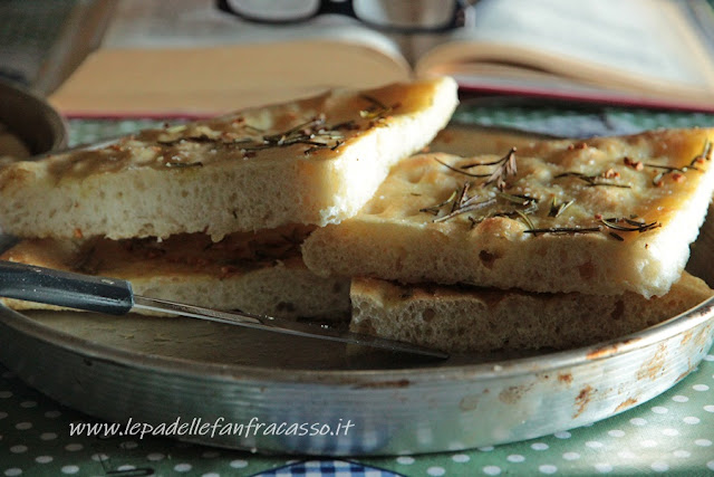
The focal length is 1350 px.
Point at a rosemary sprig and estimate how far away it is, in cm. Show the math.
Pixel: (565, 230)
Edges: (523, 231), (601, 229)
Apparent size = √((601 - 523)² + (231 - 229)²) = 78 px
True size ≈ 2.2 cm
Distance from the camera = focal length × true size / apparent size = 1350 × 2.2 / 78 = 38.1 cm
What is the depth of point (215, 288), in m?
0.42
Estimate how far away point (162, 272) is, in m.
0.43
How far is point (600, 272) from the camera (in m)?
0.38
